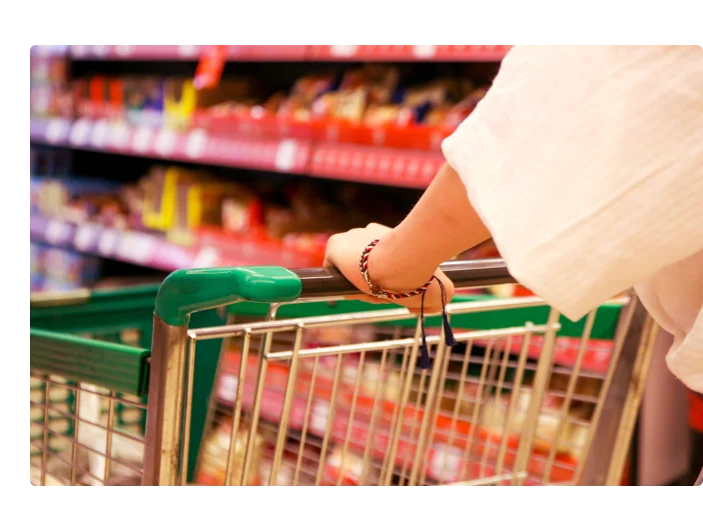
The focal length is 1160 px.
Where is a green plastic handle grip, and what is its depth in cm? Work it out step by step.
Pixel: (222, 290)
Edges: (156, 299), (300, 278)
Span in pixels = √((300 - 156)² + (299 - 278)²) = 146 px
Actual span ≈ 14.5 cm
Depth = focal length · actual span / span in pixels = 1160 · 14.5 / 146 = 115.2 cm
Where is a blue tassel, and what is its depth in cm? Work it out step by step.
Pixel: (444, 323)
Edges: (427, 368), (440, 281)
Span in pixels = √((440 - 427)² + (368 - 281)²) = 88 px
Actual span ≈ 9.0 cm
Depth = focal length · actual span / span in pixels = 1160 · 9.0 / 88 = 118.6 cm
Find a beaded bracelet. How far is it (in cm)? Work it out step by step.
Pixel: (406, 295)
Edges: (362, 251), (450, 345)
Span in pixels = √((450 - 362)² + (345 - 251)²) = 129 px
Actual span ≈ 13.0 cm
Depth = focal length · actual span / span in pixels = 1160 · 13.0 / 129 = 116.9 cm
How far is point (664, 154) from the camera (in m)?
0.981
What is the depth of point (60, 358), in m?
1.350
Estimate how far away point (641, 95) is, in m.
0.981
